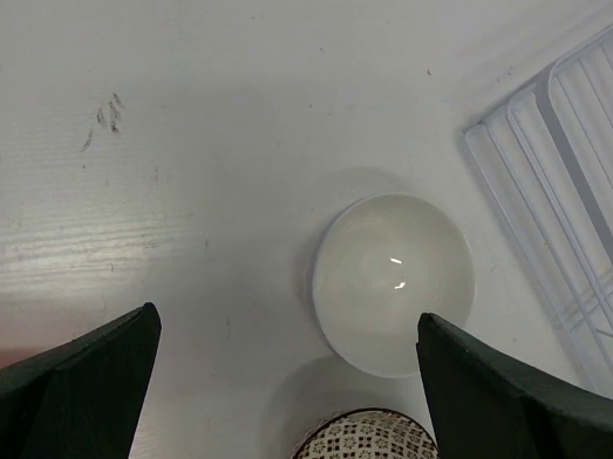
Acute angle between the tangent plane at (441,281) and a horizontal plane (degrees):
62 deg
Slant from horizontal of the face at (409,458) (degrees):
40 deg
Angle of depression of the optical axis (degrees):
72 deg
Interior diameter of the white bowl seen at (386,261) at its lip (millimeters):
108mm
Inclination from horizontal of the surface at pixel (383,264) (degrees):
21 deg
